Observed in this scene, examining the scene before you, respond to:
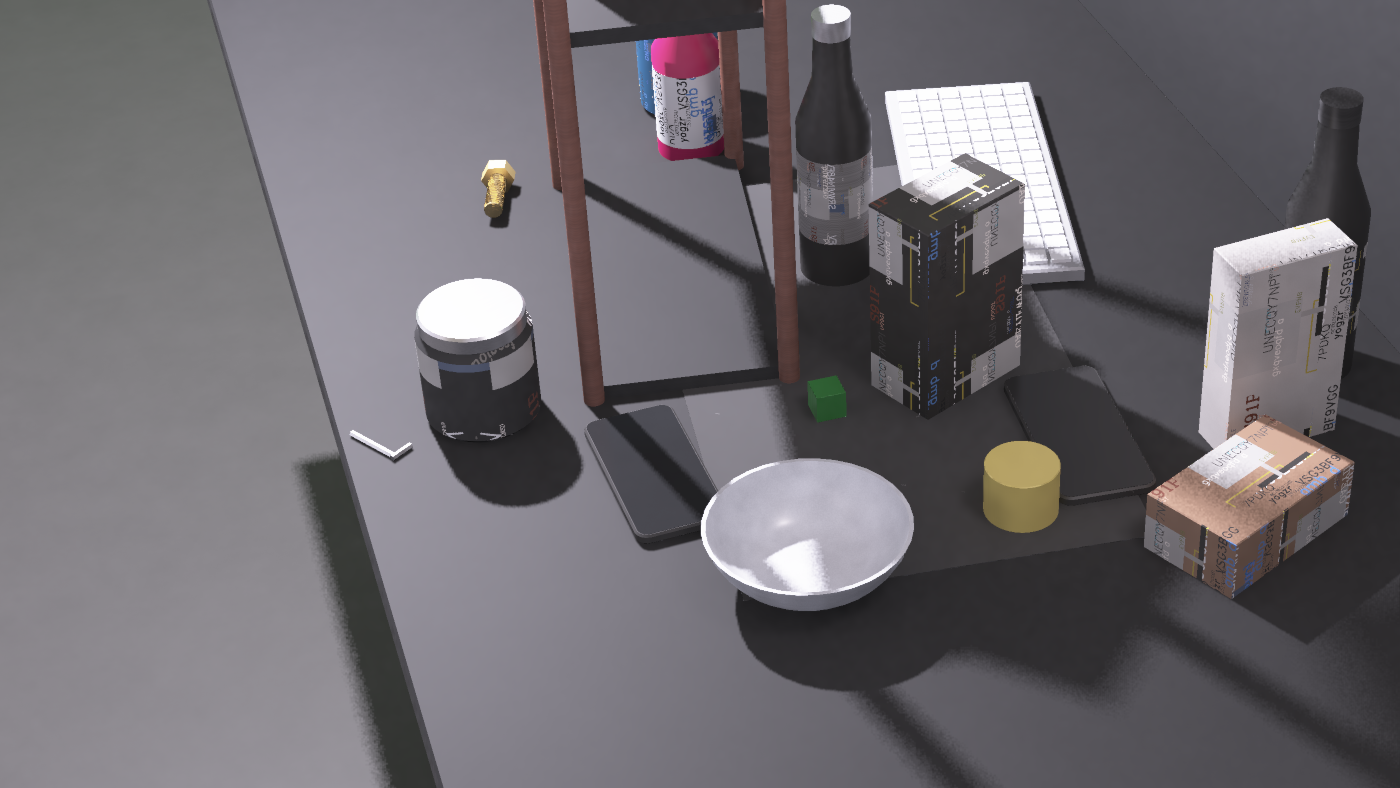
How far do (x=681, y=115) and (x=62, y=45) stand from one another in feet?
6.57

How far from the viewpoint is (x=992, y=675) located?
1640 mm

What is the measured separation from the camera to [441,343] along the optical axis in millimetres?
1819

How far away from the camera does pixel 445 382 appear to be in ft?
6.02

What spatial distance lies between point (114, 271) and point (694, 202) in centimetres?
147.3

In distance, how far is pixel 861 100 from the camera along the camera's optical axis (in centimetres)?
193.4

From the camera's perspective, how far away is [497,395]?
1.84m

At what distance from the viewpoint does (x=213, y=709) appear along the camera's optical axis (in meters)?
2.65

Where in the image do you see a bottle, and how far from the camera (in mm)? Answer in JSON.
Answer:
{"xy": [687, 96], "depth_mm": 2134}

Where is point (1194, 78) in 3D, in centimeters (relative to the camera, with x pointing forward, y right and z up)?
(245.1, 48.7, 31.1)

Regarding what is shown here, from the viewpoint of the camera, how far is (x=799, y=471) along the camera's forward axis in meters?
1.76

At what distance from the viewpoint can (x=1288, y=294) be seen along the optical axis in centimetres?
173.2

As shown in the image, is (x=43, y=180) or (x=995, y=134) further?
(x=43, y=180)

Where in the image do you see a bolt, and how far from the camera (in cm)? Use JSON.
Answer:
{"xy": [496, 185], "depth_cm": 212.6}

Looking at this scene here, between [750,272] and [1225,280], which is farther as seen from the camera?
[750,272]

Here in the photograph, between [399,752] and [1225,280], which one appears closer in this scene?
[1225,280]

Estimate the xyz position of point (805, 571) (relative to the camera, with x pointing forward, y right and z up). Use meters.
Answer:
(1.726, 0.073, -0.123)

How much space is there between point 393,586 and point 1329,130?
0.73 m

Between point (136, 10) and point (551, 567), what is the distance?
244.8 cm
